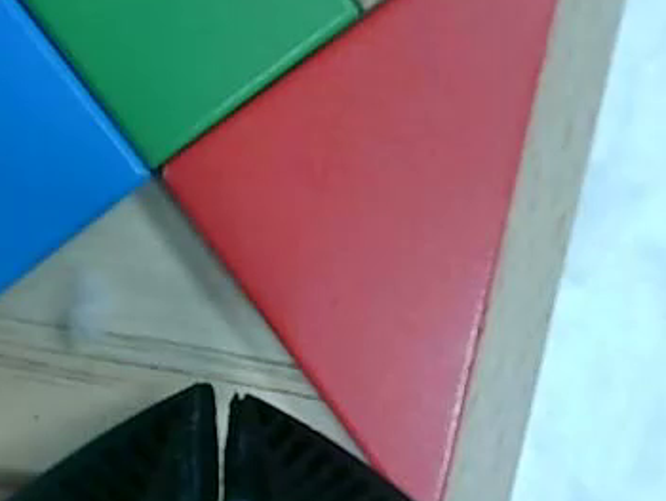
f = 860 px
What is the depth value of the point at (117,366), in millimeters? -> 137 millimeters.
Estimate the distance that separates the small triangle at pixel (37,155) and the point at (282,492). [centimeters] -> 6.1 centimeters.
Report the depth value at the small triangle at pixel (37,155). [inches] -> 4.9 inches.
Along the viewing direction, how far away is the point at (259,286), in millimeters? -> 134 millimeters.
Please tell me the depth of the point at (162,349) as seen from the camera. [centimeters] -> 13.8 centimeters.
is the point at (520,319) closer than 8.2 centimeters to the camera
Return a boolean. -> False
